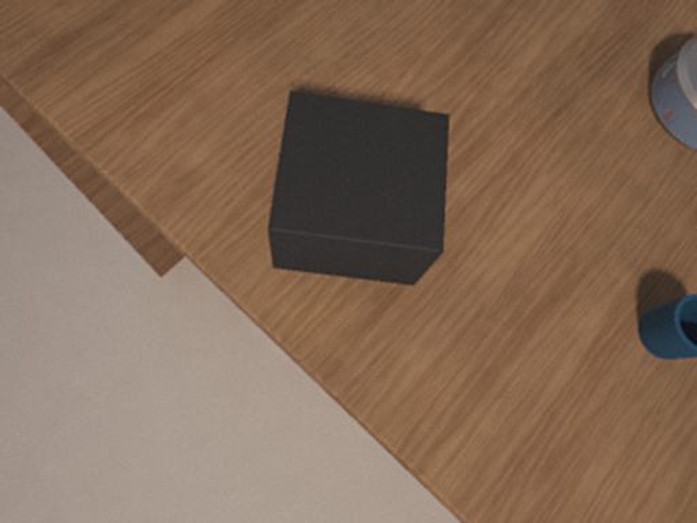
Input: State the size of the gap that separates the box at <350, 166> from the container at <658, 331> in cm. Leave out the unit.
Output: 14.4
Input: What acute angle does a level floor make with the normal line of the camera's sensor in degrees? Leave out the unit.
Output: 72
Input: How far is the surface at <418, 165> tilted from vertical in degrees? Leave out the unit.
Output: 90
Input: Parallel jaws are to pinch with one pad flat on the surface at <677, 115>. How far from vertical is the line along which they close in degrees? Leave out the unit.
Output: 90
